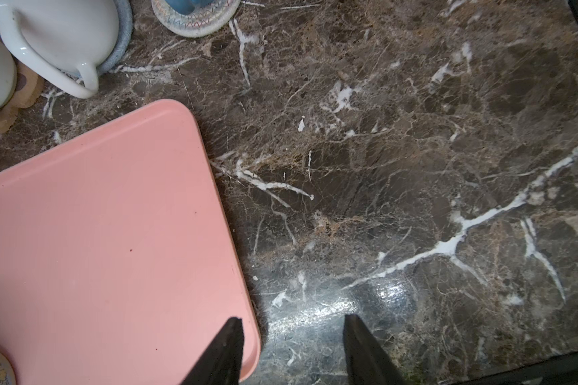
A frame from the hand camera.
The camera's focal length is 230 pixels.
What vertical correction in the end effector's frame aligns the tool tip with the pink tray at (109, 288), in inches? Down: 3.9 in
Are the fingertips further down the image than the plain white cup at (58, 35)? Yes
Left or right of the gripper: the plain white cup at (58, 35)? Left
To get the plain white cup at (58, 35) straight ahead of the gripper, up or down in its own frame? Up
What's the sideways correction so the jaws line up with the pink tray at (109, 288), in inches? Left: 7.6 in
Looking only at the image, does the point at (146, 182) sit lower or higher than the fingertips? Higher
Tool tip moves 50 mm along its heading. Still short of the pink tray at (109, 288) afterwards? Yes
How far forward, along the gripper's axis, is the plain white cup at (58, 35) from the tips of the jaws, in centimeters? 18.2 cm
